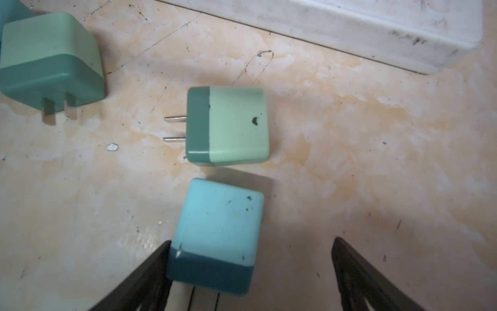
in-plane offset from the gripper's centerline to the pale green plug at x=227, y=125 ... 0.5 in to the left, then 2.3 in up
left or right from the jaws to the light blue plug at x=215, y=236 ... left
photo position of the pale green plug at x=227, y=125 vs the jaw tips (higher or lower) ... higher
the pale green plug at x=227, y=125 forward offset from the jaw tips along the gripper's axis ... 1.1 in
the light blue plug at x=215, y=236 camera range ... 3.2 in
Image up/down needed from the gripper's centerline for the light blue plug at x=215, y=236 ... up
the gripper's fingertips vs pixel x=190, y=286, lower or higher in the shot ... higher
